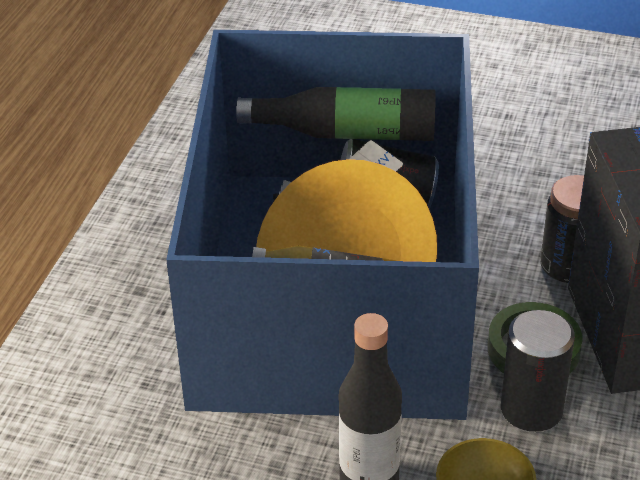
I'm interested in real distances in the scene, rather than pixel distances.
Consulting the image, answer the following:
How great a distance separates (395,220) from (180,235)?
0.24 m

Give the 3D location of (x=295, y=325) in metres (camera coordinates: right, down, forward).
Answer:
(-0.024, 0.085, 1.381)

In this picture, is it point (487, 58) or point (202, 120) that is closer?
point (202, 120)

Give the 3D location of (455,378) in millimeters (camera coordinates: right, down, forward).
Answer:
(139, 142, 1420)

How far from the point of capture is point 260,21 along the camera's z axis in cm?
203.9

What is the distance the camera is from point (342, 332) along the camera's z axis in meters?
1.38

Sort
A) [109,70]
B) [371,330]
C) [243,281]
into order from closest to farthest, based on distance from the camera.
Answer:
[371,330]
[243,281]
[109,70]

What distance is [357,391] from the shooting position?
1279mm

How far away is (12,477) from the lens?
1414 mm

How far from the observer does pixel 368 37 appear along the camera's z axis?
5.298ft

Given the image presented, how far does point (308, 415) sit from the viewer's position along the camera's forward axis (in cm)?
147.0

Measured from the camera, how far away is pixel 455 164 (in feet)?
5.67

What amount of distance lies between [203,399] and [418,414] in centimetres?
22.8

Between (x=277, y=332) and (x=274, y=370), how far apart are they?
5.7 cm

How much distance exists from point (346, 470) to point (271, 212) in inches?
12.36

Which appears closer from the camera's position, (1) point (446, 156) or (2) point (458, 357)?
(2) point (458, 357)

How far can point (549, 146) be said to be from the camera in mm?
1807
